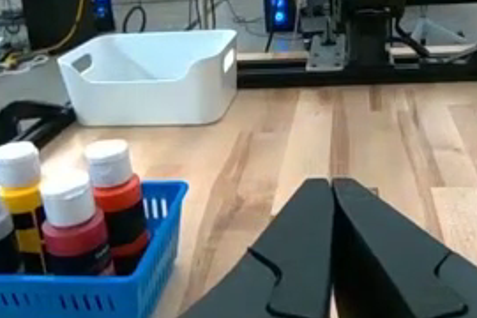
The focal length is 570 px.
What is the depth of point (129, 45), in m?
0.779
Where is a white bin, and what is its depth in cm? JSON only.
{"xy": [158, 85], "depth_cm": 64.4}
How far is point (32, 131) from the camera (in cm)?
63.8
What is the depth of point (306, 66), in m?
0.771
